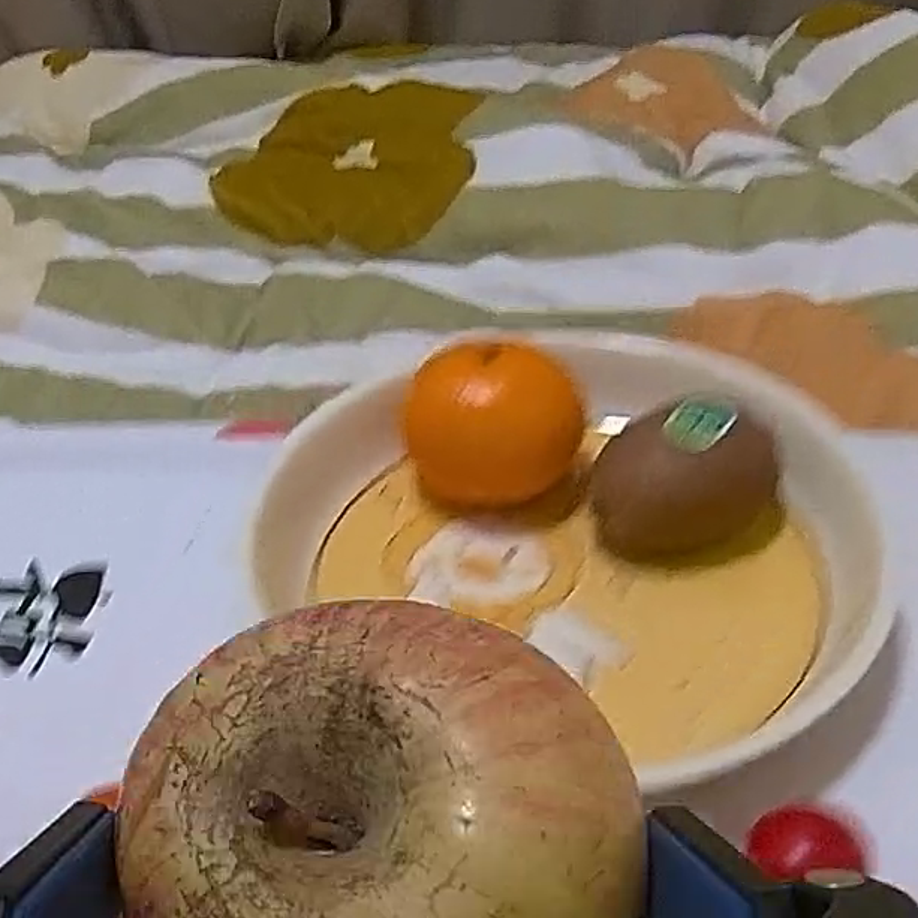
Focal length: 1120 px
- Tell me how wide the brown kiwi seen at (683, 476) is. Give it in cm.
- The brown kiwi seen at (683, 476): about 6.1 cm.
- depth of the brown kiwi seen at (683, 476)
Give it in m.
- Around 0.327 m.
